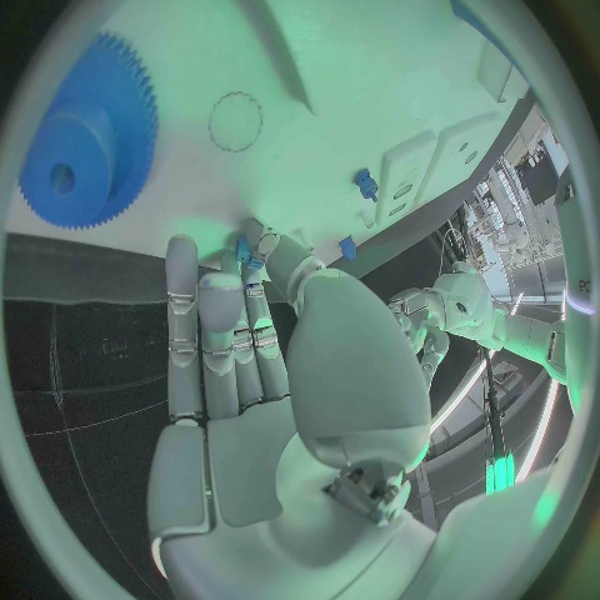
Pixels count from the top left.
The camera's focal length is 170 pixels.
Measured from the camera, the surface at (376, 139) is 0.087 meters away.
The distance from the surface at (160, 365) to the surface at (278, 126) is 0.707 meters.
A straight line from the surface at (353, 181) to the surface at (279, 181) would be 0.066 meters long.
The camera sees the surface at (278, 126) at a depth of 0.064 meters.
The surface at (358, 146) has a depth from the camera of 0.090 meters.
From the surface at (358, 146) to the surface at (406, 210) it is 0.165 meters.
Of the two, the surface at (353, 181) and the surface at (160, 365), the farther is the surface at (160, 365).
